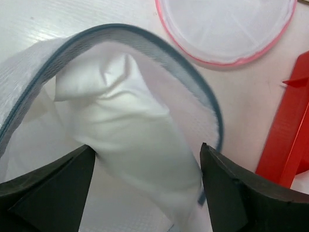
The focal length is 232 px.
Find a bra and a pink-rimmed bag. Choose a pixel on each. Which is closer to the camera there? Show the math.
Bra: at (133, 120), depth ≈ 13.5 cm
Pink-rimmed bag: at (226, 17), depth ≈ 27.1 cm
Depths: 13.5 < 27.1
Closer: bra
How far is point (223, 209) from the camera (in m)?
0.100
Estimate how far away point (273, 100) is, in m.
0.287
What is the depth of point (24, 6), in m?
0.271
